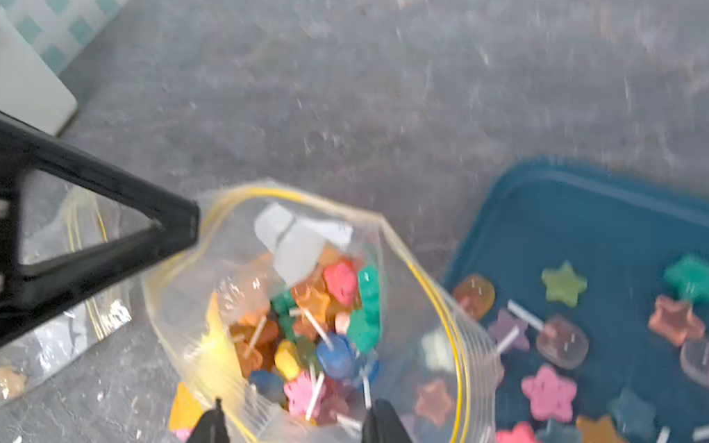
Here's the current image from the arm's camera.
Prompt: Which of the two, the surface at (271, 35) or the surface at (4, 236), is further from the camera?
Response: It would be the surface at (271, 35).

Prompt: Is the surface at (488, 67) at less than 0.7 m from the camera?
Response: Yes

Prompt: How far is the surface at (389, 48) located from the surface at (4, 236)? No need to be exact.
Response: roughly 0.37 m

Prompt: For this photo, is the surface at (389, 48) or the surface at (107, 369) closer to the camera?
Response: That's the surface at (107, 369).

Prompt: Is the surface at (428, 57) farther from the camera than the surface at (707, 399), or is it the other way around?
Response: The surface at (428, 57), by depth.

